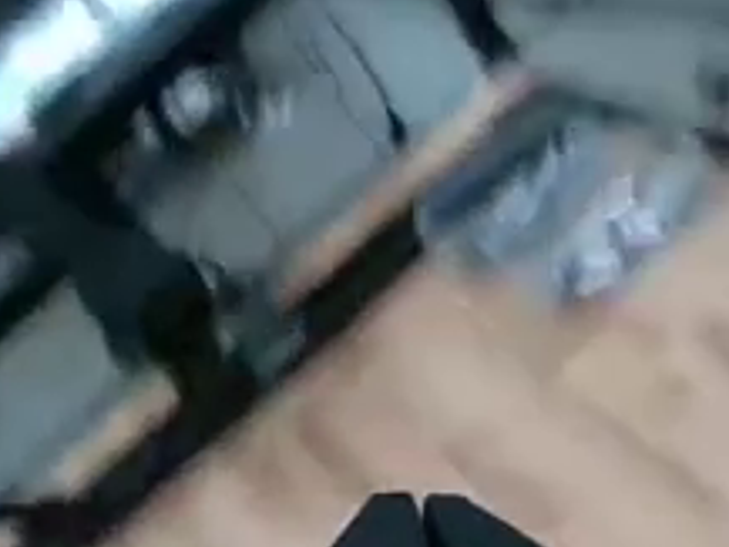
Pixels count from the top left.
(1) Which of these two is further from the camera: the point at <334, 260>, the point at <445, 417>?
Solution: It would be the point at <334, 260>.
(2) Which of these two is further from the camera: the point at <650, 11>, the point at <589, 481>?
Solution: It would be the point at <650, 11>.
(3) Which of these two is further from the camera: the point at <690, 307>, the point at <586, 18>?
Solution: It would be the point at <586, 18>.
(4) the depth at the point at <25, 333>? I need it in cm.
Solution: Approximately 115.7 cm.
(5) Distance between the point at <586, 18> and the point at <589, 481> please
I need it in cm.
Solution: About 273.2 cm.
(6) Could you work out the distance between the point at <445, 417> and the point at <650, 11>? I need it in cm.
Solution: Estimated: 245.5 cm.
